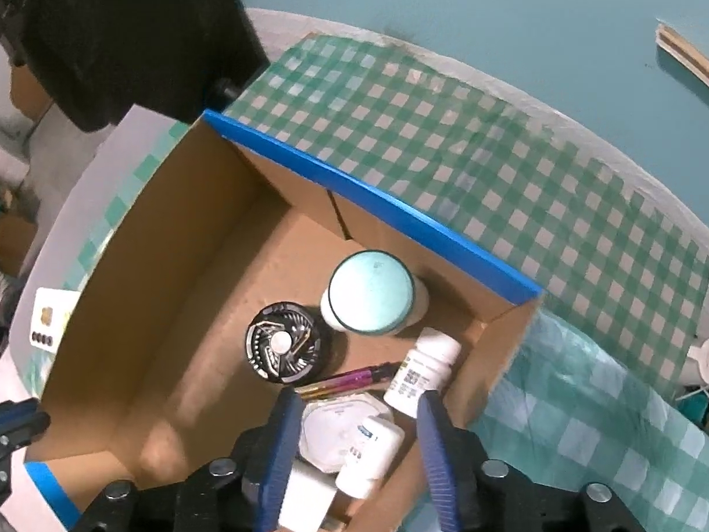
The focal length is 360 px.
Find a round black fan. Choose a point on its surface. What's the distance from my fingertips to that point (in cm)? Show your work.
Where the fingertips would meet: pixel (362, 409), depth ≈ 12.9 cm
Round black fan: pixel (285, 339), depth ≈ 23.9 cm
Forward = object depth - fingertip depth = 23.9 - 12.9 = 11.0 cm
Right of the fingertips ≈ -5.1 cm
Down from the fingertips ≈ -1.7 cm
Total distance = sqrt(forward^2 + right^2 + down^2) = sqrt(11.0^2 + (-5.1)^2 + (-1.7)^2) = 12.2 cm
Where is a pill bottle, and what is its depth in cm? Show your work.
Location: (423, 371)
Edge pixels: (401, 412), (446, 335)
Size in pixels = sqrt((446 - 401)^2 + (412 - 335)^2) = 89 px
Physical size ≈ 5.6 cm
Distance = focal length * physical size / size in pixels = 360 * 5.6 / 89 = 22.7 cm
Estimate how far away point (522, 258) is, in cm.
58.4
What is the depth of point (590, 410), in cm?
22.8
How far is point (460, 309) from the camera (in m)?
0.250
